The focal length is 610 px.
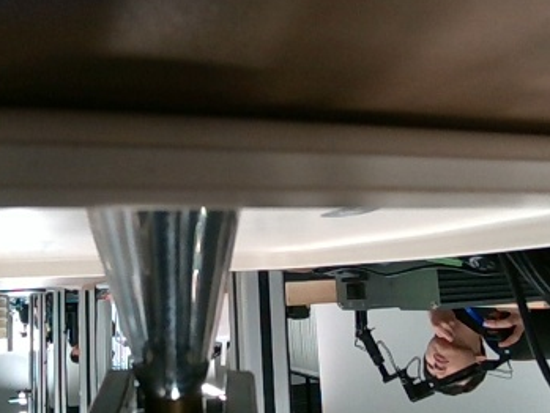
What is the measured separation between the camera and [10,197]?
0.224 feet

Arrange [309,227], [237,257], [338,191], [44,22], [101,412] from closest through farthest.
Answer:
[44,22], [338,191], [101,412], [309,227], [237,257]

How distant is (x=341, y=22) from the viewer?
65mm

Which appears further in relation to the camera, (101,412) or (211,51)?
(101,412)

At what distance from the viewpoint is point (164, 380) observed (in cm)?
13.6

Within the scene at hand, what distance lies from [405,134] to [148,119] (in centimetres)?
4.1

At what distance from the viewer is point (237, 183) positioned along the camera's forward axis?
0.080 m

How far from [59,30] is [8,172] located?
0.019 m

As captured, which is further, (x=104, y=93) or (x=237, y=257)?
(x=237, y=257)

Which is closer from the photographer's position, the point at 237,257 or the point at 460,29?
the point at 460,29

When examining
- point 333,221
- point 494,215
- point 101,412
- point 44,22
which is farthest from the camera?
point 333,221

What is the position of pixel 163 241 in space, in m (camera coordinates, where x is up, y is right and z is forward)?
(-0.007, -0.024, 0.127)

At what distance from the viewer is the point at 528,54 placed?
0.078 metres

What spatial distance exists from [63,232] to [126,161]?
0.202 metres

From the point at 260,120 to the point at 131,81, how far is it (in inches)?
0.81

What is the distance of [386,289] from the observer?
52.7cm

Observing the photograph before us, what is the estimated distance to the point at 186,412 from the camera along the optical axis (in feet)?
0.454

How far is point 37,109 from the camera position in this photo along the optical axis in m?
0.077

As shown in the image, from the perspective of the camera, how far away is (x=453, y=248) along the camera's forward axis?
0.276m

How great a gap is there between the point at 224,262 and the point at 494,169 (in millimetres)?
62

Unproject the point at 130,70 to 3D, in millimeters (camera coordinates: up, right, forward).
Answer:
(16, -17, 71)

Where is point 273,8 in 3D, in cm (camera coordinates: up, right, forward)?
(2.0, 0.0, 6.1)

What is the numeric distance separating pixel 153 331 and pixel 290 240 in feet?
0.727
